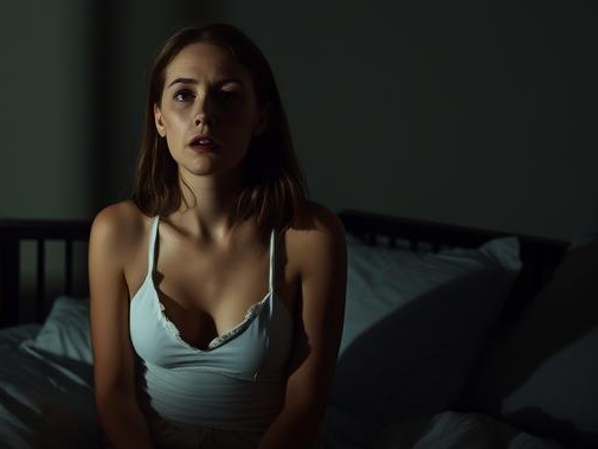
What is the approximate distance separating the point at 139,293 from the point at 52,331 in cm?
47

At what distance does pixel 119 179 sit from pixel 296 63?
20.9 inches

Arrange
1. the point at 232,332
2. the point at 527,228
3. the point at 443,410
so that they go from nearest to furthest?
the point at 232,332
the point at 443,410
the point at 527,228

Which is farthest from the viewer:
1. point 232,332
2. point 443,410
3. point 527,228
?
point 527,228

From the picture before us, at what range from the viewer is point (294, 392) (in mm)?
1084

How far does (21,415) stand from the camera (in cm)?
114

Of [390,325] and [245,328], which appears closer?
[245,328]

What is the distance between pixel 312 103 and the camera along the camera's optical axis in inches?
77.2

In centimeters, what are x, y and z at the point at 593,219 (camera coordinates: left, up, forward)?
(-59, 1, 179)

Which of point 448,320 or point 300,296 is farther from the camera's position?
point 448,320

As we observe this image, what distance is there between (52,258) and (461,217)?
1.01m

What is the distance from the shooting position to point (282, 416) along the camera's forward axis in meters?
1.07

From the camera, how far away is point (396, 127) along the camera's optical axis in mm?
1925

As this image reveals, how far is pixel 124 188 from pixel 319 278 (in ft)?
3.65

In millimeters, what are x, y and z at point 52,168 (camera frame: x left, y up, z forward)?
(619, 140, 2100)

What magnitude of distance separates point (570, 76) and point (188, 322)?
104 cm

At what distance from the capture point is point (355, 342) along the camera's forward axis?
58.2 inches

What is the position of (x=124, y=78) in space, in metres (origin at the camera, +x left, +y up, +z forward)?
(0.43, 0.36, 2.06)

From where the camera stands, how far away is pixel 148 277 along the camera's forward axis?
1.11m

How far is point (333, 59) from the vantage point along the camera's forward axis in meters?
1.94

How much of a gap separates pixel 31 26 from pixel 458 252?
1171 mm

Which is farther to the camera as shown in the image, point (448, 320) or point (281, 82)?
point (281, 82)

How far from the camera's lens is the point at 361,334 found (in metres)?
1.48
